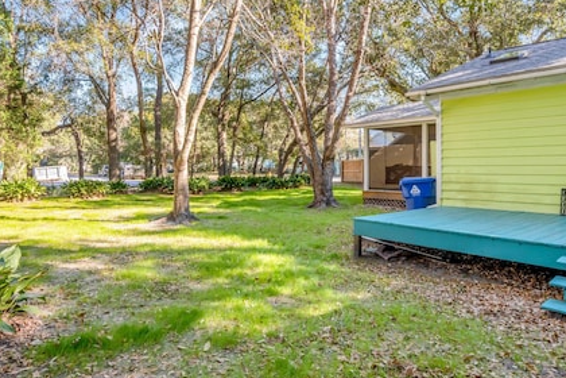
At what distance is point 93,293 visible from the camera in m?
4.24

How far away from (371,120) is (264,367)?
9.76 metres

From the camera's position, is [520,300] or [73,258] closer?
[520,300]

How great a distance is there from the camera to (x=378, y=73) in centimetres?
1337

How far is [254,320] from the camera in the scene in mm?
3515

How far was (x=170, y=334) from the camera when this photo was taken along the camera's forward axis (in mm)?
3293

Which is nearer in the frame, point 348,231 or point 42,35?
point 348,231

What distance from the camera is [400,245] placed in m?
5.79

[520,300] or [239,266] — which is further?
[239,266]

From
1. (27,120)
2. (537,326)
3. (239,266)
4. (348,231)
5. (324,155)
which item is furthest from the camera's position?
(27,120)

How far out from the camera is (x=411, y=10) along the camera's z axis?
23.9 ft

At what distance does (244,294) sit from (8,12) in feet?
48.0

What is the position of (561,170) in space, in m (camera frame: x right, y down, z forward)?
(4.05, -0.28, 5.63)

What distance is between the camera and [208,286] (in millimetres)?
4417

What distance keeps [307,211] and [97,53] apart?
10087 mm

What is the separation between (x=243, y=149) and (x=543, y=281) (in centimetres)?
2361

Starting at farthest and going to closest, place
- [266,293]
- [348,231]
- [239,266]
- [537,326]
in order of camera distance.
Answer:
1. [348,231]
2. [239,266]
3. [266,293]
4. [537,326]

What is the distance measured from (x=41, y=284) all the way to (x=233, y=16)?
598cm

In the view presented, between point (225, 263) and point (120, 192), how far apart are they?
1176 cm

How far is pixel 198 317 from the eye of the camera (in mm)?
3577

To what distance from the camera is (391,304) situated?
3.86m

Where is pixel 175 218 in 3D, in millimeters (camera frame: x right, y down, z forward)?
(-2334, 606, 8595)

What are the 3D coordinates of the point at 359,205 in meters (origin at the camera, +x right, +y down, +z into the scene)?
(2.24, 0.46, 11.50)
